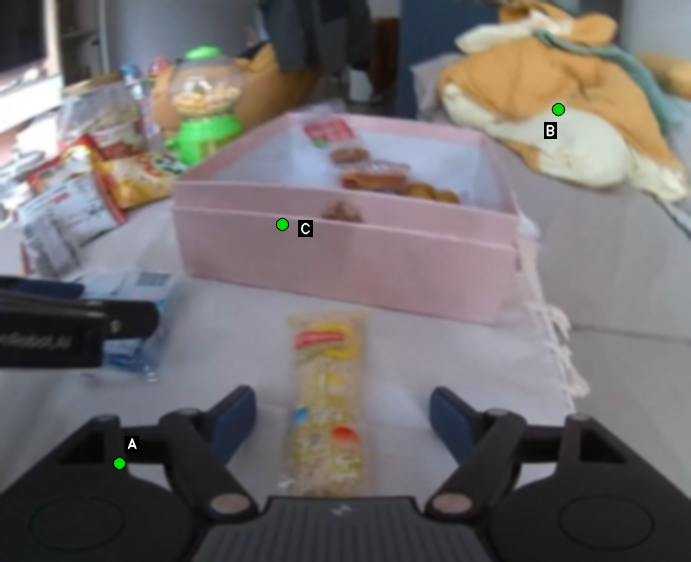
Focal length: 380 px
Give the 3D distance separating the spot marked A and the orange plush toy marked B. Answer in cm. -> 90 centimeters.
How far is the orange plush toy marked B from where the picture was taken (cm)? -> 67 centimeters.
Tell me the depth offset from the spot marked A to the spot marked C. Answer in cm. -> 13 centimeters.
